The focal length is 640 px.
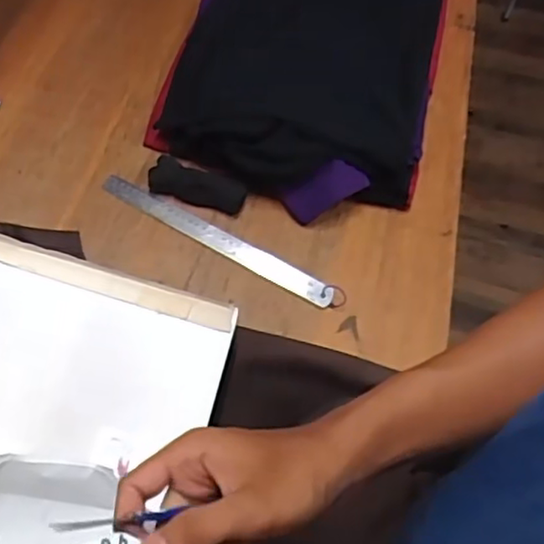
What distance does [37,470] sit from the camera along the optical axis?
46.6cm

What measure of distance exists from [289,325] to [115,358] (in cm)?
26.7

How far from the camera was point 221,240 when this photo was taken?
79.9 cm

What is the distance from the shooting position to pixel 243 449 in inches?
14.79

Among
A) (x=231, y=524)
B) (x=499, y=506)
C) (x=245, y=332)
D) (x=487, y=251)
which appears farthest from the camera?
(x=487, y=251)

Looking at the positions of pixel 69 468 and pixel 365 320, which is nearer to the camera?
pixel 69 468

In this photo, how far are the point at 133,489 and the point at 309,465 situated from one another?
0.327 ft

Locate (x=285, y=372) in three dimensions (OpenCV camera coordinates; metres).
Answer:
(0.011, 0.101, 0.679)

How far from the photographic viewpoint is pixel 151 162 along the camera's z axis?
83.0 centimetres

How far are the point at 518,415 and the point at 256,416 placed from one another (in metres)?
0.291

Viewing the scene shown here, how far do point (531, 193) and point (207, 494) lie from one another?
171.0 centimetres

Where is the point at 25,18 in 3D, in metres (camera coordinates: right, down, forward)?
(-0.388, -0.401, 0.930)

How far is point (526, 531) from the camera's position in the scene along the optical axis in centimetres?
38.3

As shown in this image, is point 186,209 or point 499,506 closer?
point 499,506

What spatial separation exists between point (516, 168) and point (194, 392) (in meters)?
1.613

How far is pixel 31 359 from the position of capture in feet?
1.790

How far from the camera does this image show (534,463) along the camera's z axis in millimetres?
393

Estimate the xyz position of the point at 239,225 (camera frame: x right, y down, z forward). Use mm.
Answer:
(-43, -60, 816)

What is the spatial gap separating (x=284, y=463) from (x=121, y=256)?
0.467m

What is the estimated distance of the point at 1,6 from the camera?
912mm

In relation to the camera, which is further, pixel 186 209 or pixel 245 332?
pixel 186 209

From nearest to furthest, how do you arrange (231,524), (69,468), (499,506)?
(231,524), (499,506), (69,468)

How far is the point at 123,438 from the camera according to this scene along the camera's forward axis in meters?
0.528
